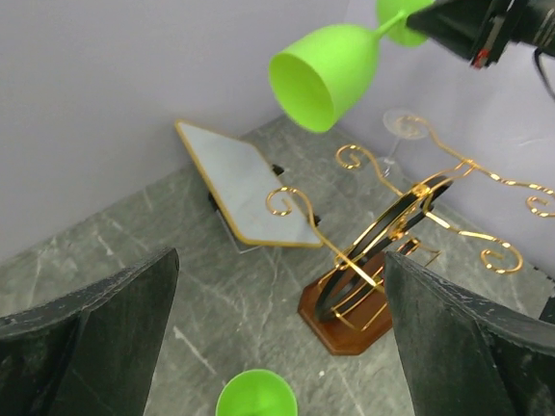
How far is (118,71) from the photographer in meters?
0.557

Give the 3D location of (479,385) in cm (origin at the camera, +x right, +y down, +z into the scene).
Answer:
(4.2, 3.7, 7.6)

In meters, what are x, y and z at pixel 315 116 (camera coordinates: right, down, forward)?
(0.037, -0.089, 0.367)

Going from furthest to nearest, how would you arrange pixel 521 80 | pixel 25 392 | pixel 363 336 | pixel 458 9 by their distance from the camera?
pixel 521 80 > pixel 363 336 > pixel 458 9 > pixel 25 392

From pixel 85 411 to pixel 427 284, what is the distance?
91 mm

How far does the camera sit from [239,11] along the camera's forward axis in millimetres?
646

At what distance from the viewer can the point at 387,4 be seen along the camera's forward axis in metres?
0.397

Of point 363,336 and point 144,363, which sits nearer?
point 144,363

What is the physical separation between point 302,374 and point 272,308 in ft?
0.373

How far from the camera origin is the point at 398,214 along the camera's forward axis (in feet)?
1.362

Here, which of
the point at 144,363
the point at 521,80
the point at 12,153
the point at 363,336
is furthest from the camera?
the point at 521,80

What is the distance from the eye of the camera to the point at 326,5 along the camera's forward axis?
2.559 feet

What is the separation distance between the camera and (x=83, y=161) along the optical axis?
608 mm

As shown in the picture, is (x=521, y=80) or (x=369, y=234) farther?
(x=521, y=80)

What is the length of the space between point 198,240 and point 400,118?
402mm

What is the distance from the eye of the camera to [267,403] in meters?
0.446

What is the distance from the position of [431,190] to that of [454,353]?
376 mm

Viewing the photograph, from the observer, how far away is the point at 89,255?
0.641m

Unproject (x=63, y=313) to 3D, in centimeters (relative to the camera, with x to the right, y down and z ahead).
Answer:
(-4.8, 2.3, 8.3)

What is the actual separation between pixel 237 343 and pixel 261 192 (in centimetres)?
26.3

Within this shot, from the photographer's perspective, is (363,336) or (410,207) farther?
(363,336)

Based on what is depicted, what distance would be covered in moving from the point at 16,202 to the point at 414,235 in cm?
70.6

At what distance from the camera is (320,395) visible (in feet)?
1.798
